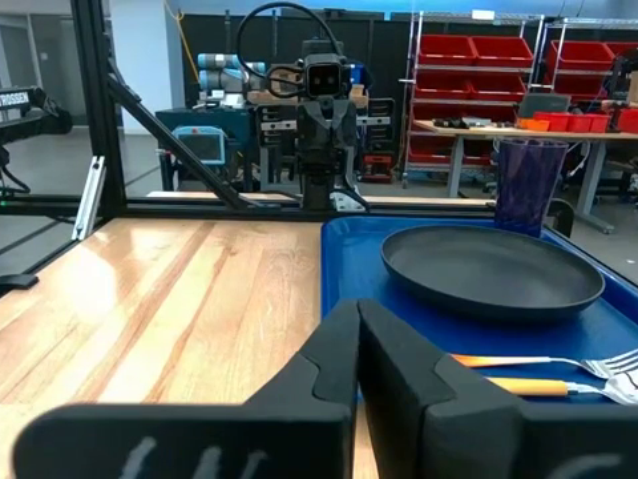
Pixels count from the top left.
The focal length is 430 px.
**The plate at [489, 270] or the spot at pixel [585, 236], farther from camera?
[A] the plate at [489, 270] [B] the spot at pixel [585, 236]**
[B]

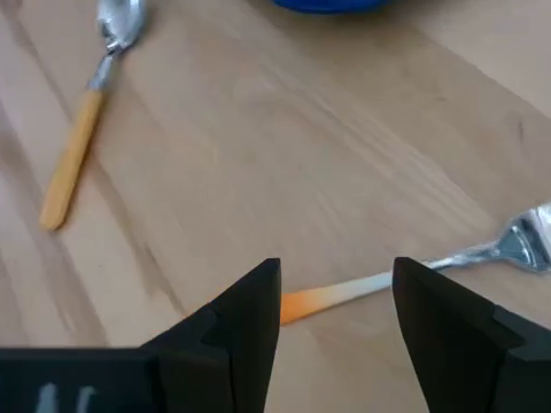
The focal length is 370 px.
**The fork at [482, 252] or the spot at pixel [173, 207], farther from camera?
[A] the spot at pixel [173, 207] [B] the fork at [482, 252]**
[A]

